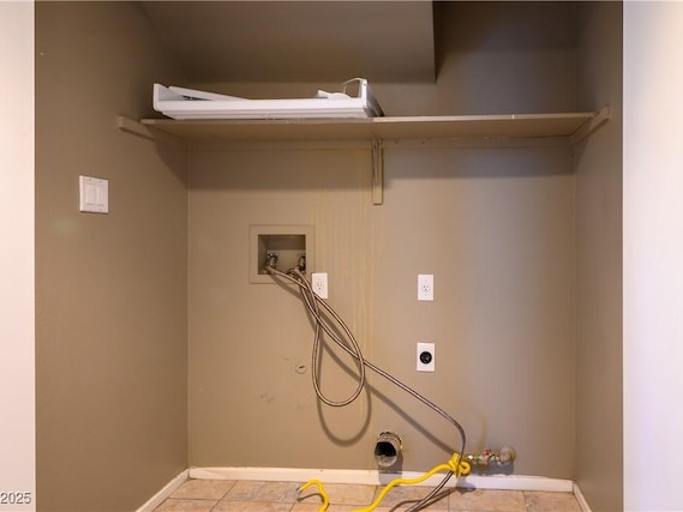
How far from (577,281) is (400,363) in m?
0.85

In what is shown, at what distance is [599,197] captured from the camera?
1.71 metres

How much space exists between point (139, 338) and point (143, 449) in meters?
0.44

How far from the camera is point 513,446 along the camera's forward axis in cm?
207

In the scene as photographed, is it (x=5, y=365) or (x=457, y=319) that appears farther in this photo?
(x=457, y=319)

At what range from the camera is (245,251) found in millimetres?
2205

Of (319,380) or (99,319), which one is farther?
(319,380)

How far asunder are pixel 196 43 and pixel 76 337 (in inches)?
51.1

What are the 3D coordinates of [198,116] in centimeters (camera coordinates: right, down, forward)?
(-55, -54, 181)

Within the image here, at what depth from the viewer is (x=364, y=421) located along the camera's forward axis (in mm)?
2153

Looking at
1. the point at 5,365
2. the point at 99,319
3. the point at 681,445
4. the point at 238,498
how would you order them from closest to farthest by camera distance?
1. the point at 681,445
2. the point at 5,365
3. the point at 99,319
4. the point at 238,498

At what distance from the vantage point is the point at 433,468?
2.10m

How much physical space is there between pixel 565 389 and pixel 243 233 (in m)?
1.62

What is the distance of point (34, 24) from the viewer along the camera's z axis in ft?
4.45

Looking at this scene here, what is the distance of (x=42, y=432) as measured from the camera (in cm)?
139

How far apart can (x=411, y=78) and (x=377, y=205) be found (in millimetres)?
593

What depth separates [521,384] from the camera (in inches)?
81.6

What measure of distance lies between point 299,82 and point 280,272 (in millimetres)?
890

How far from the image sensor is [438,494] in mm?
2024

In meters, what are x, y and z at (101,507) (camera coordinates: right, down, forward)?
(-0.83, 0.87, 1.62)

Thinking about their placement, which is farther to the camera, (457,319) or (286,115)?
(457,319)

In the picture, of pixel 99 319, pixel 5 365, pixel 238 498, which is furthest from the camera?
pixel 238 498

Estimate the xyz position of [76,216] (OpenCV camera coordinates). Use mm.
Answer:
(-858, -128, 1518)
